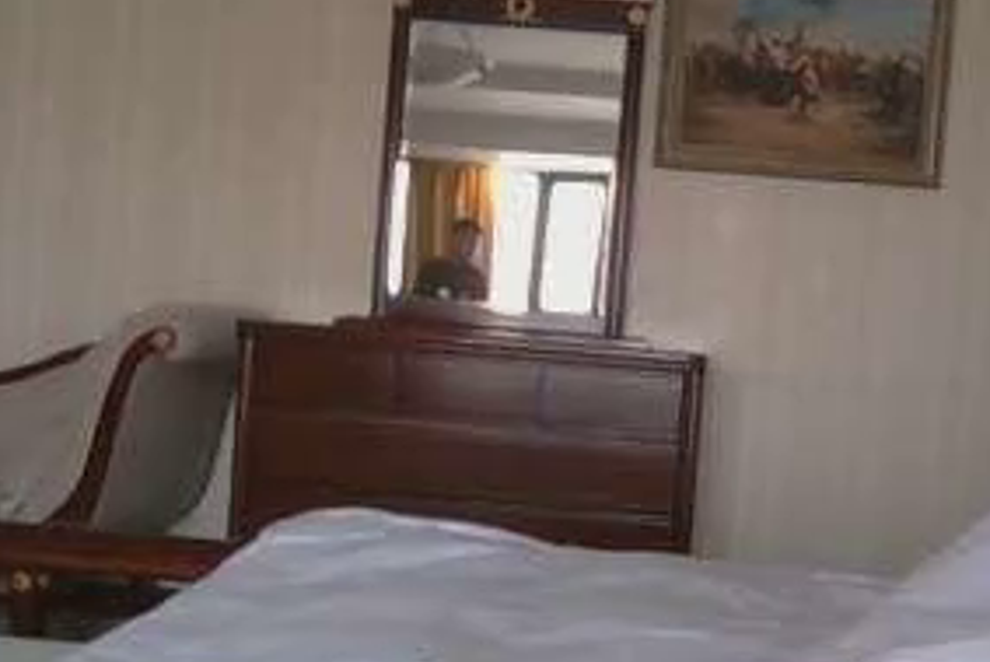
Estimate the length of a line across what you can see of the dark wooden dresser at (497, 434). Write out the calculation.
Actual size: about 110.5 cm
Edges: (234, 424), (699, 442)
Size in the image = sqrt((699 - 234)^2 + (442 - 424)^2) = 465 px
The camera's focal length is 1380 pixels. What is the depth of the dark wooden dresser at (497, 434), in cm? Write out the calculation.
Distance = focal length * actual size / size in the image = 1380 * 110.5 / 465 = 327.9 cm
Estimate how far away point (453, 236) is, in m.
3.645
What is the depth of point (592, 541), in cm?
327.4
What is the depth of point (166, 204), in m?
3.682
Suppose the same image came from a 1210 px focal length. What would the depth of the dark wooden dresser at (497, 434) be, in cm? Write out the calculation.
Distance = focal length * actual size / size in the image = 1210 * 110.5 / 465 = 287.5 cm
